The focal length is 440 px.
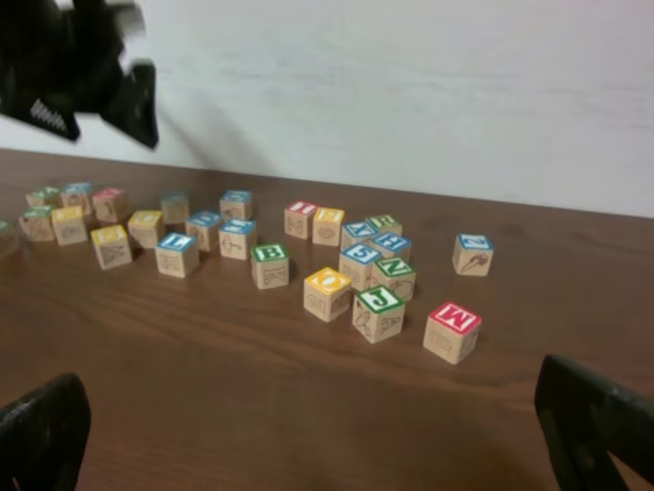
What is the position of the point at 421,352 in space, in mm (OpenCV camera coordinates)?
(73, 84, 351)

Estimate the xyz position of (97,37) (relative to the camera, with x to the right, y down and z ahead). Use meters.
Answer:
(-0.184, -0.167, 0.340)

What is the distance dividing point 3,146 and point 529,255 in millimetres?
838

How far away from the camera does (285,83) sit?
583 mm

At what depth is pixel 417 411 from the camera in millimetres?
304

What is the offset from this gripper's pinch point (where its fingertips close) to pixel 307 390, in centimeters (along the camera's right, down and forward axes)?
(-0.8, 6.8, 21.8)

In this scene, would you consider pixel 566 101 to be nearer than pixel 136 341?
No

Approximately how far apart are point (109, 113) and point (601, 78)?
51.7cm

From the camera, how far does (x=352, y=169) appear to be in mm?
624

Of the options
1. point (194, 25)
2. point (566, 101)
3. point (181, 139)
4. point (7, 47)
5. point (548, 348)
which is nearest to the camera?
point (7, 47)

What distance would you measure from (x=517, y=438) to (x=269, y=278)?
23.2 centimetres

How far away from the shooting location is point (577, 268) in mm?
469

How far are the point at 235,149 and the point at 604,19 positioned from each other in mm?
470

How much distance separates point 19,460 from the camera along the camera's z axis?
0.226 feet

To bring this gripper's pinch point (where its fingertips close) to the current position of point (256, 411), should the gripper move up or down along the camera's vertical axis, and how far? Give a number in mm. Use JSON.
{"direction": "down", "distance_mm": 77}

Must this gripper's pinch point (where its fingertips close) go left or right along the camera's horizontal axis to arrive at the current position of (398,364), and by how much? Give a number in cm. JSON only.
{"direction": "right", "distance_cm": 6.0}

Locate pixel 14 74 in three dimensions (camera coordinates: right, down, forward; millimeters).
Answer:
(-240, -131, 322)

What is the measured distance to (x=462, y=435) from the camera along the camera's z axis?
289 mm

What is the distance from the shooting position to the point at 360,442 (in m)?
0.280

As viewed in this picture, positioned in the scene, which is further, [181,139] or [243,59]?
[181,139]

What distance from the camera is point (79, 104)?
32.8cm

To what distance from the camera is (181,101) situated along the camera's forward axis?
0.624 m

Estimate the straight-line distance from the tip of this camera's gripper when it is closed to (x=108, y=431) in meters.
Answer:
0.242

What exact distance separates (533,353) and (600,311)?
0.099 m

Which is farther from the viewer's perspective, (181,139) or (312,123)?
(181,139)

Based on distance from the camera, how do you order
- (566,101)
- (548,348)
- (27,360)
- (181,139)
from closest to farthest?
(27,360) < (548,348) < (566,101) < (181,139)

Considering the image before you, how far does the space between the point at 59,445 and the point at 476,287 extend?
0.401 meters
